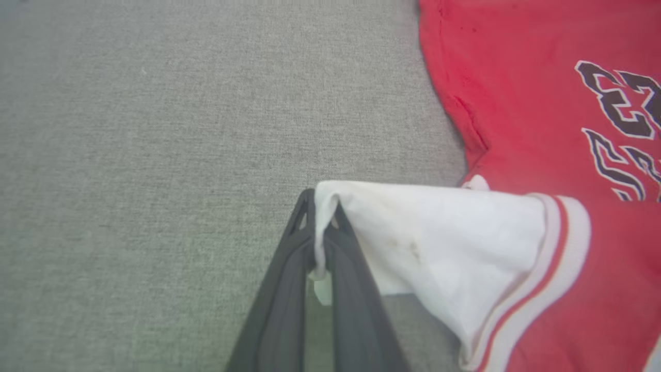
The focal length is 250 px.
### Can you tell if the surface at (259, 92) is closer to the camera than the surface at (585, 51)?
Yep

### Do you think the surface at (256, 212) or the surface at (572, 74) is closer to the camera?
That would be the surface at (256, 212).

### I need to know: is the surface at (542, 67) nearer the camera than the surface at (87, 294) is?
Nope

### What's the z-distance of the surface at (516, 74) from the camera?
The surface at (516, 74) sits about 19.6 cm away.

### Between the surface at (572, 74) and the surface at (585, 51), what's the distance?
~5.5 cm

### Find the real distance, not the image one, between the surface at (542, 67) and the surface at (259, 92).
Just about 23.2 cm.

